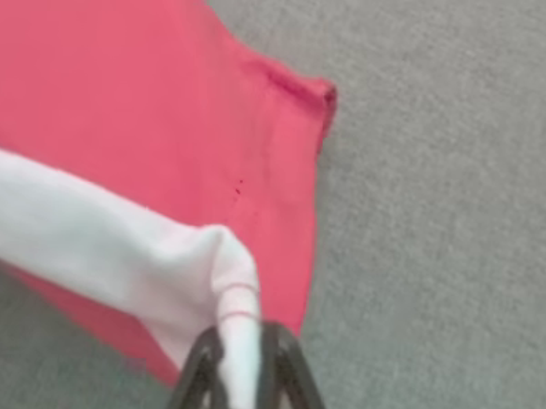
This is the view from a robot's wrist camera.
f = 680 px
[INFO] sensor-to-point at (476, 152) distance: 21.8 cm
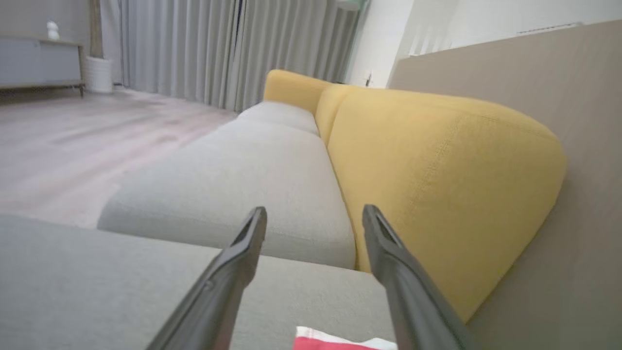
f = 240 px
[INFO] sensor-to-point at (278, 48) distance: 305.5 cm
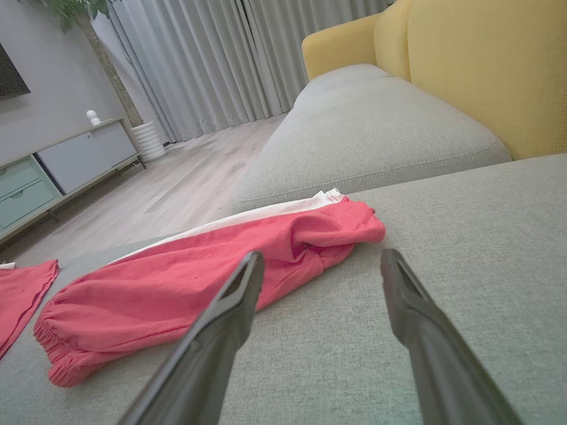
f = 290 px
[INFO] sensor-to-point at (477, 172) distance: 34.0 cm
